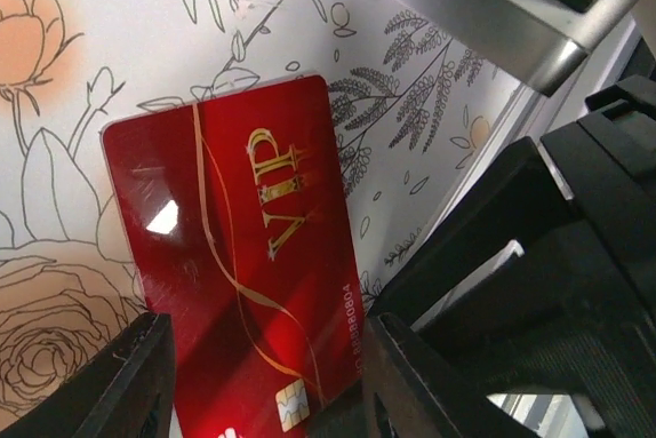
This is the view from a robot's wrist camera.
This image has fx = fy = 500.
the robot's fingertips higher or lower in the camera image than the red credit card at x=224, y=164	lower
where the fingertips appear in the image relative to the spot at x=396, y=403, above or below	above
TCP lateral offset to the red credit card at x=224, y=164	left 1 cm
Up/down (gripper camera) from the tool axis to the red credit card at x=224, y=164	up
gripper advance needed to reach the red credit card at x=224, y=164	2 cm
